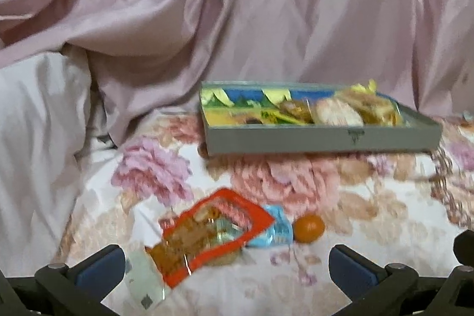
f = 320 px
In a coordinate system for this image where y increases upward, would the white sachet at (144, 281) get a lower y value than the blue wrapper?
Yes.

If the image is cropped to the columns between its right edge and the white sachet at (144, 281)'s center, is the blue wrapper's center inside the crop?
Yes.

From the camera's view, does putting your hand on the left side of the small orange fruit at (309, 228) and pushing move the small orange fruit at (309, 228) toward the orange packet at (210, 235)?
No.

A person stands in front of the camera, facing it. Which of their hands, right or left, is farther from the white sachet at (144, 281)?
Left.

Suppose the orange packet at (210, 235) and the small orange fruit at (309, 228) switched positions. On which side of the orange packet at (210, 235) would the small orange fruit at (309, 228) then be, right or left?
Left.

